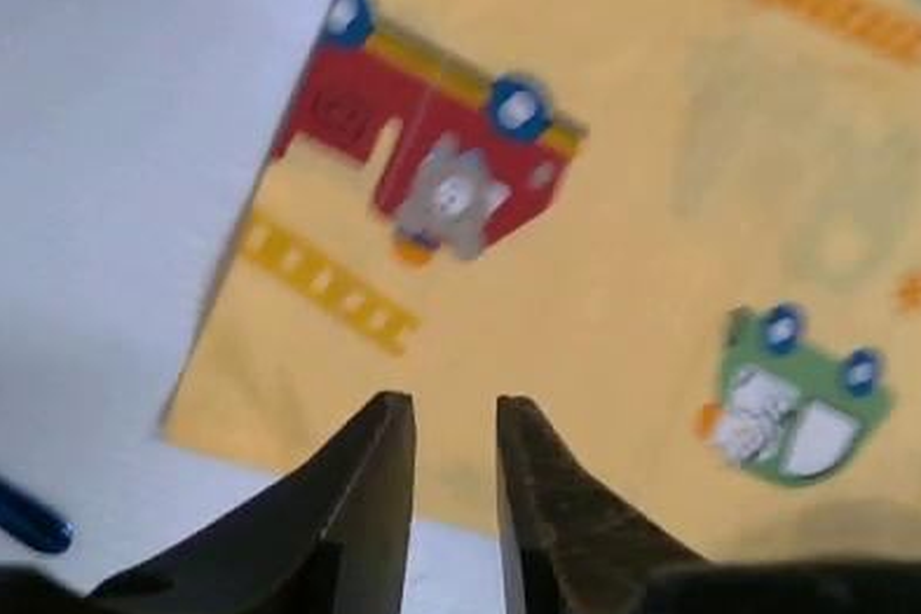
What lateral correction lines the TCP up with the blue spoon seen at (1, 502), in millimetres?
Roughly 114 millimetres left.
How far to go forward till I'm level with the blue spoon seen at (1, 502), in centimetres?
2.4 centimetres ahead.
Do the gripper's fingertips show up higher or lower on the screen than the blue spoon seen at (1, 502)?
The gripper's fingertips are higher in the picture.
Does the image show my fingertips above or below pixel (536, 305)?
In the image, the fingertips are below pixel (536, 305).
